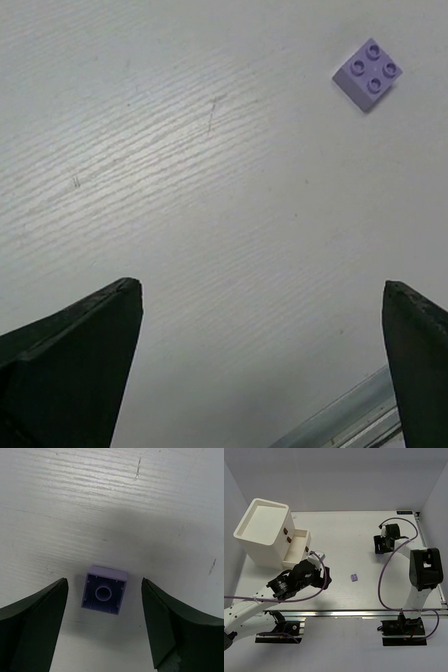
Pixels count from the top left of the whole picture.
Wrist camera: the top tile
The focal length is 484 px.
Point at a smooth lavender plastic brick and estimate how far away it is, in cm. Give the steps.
Position in the image: (369, 74)
Endpoints: (348, 95), (388, 55)
Size in pixels = sqrt((388 - 348)**2 + (95 - 55)**2) = 57 px
Physical size ~ 3.7 cm
Depth = focal length * physical size / size in pixels = 484 * 3.7 / 57 = 31.4 cm
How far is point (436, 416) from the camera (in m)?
0.10
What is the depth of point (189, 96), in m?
0.31
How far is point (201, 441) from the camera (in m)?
0.30
